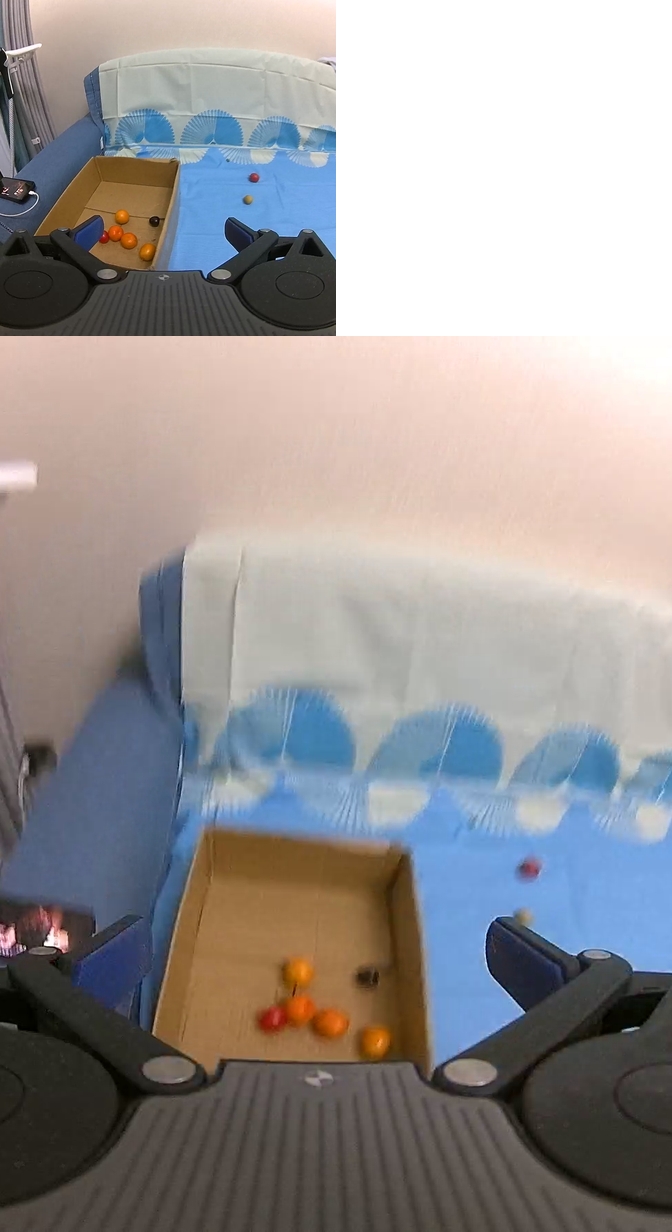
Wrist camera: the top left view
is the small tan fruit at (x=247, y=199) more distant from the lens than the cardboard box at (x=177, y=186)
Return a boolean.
True
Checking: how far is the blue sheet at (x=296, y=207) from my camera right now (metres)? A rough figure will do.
Roughly 0.51 m
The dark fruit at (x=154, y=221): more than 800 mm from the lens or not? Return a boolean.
False
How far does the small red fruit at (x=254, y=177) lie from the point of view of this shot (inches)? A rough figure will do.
Roughly 25 in
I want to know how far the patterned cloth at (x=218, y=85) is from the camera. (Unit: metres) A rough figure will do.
Roughly 0.73 m
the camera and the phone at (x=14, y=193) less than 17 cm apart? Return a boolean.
False
